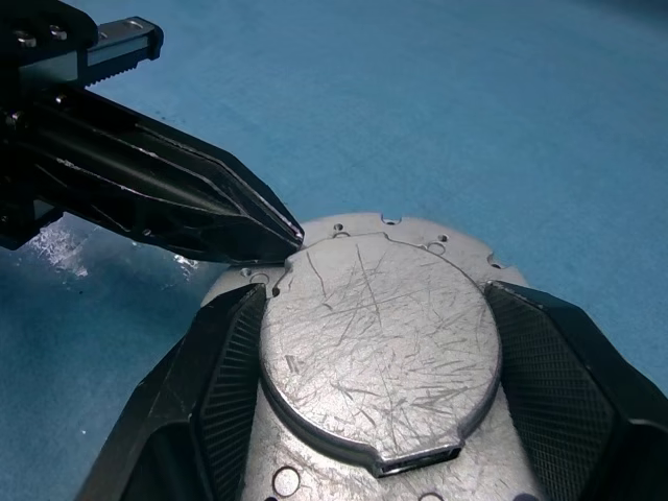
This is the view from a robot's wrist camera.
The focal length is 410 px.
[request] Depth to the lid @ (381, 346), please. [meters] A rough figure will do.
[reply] 0.09
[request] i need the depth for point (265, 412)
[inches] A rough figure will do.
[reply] 3
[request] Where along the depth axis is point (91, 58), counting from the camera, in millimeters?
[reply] 114
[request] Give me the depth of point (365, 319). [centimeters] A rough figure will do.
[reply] 10
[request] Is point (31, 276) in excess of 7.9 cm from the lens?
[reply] yes
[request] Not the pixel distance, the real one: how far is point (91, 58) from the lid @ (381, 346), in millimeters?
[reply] 110
